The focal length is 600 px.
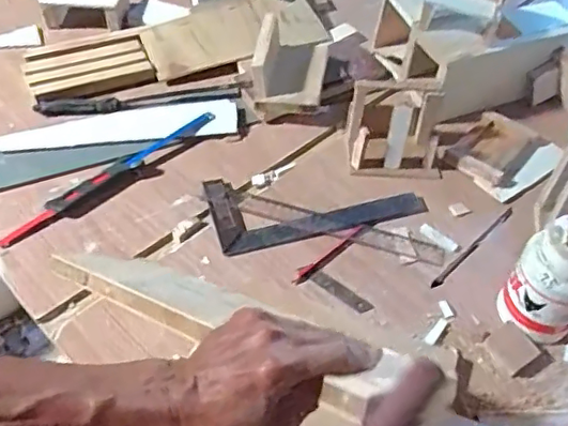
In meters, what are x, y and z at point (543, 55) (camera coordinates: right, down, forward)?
(0.368, -0.224, 0.832)

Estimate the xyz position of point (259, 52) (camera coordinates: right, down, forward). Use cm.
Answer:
(-3.2, -21.0, 78.8)

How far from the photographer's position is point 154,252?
702 mm

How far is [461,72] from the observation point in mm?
791

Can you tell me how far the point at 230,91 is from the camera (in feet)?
2.81

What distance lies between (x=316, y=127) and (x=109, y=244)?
32.1 cm

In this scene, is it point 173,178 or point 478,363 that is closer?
point 478,363

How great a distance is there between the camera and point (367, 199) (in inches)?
29.34

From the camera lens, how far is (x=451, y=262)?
0.70 m

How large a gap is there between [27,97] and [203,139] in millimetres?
264

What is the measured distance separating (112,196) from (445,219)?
414mm

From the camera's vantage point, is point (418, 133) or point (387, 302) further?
point (418, 133)

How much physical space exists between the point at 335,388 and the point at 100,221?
0.45m

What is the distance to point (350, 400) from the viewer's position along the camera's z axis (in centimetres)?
34.9

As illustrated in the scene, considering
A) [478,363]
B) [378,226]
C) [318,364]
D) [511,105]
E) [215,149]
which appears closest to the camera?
[318,364]

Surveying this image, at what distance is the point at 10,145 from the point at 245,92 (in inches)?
12.50

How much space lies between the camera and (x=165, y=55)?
89.7 cm

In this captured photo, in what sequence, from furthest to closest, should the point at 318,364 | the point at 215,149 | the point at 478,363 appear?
the point at 215,149, the point at 478,363, the point at 318,364

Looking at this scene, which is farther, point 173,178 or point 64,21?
point 64,21

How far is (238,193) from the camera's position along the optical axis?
0.75 m

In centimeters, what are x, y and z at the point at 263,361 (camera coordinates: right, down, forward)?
(-1.2, 8.7, 35.3)

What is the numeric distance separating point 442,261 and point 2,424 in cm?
50.0

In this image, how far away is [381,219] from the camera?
0.73 meters
